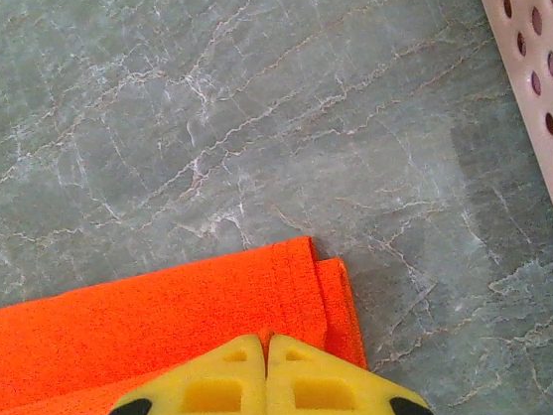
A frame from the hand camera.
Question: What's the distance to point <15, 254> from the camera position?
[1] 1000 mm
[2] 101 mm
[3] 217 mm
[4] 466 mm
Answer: [3] 217 mm

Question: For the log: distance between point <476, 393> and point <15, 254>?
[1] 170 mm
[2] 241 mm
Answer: [2] 241 mm

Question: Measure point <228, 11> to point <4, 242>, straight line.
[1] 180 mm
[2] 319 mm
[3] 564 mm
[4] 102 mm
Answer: [1] 180 mm

